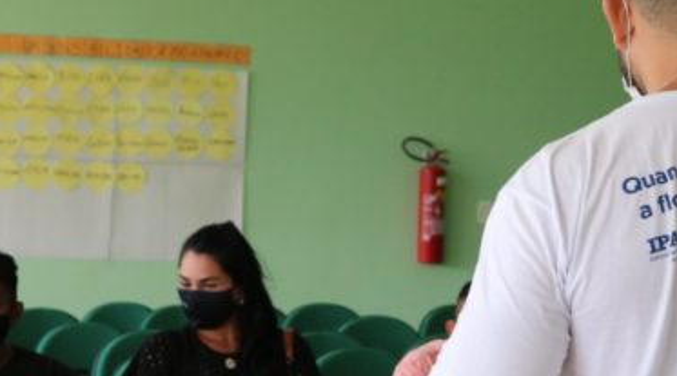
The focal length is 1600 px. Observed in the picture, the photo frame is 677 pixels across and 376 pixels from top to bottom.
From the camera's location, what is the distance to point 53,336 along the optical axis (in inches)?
239

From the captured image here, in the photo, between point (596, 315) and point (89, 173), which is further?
point (89, 173)

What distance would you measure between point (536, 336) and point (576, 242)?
9 centimetres

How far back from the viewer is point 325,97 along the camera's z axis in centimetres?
920

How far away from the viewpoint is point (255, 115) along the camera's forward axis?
29.8 ft

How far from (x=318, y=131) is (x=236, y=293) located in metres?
4.92

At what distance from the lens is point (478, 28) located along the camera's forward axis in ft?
30.9

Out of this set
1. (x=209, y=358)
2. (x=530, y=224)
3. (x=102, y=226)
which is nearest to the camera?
(x=530, y=224)

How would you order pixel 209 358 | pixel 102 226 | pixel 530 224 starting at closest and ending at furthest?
pixel 530 224 < pixel 209 358 < pixel 102 226

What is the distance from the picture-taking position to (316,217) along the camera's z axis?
30.1 ft

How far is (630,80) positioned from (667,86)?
68 millimetres

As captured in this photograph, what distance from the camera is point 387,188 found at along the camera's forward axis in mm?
9287

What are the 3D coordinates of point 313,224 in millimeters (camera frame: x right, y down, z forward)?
(-144, 207, 9173)

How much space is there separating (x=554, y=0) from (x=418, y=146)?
1226mm

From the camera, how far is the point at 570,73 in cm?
960

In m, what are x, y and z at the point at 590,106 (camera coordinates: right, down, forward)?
(1.53, -0.50, 9.65)

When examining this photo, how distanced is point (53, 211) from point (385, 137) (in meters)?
1.92

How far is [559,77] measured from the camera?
958 centimetres

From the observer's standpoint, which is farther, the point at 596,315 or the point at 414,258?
the point at 414,258

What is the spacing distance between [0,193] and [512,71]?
3022 millimetres

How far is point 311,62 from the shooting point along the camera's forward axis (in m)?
9.19

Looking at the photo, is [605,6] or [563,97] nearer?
[605,6]

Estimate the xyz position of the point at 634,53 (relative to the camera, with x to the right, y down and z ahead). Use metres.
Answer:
(0.29, -0.13, 1.54)
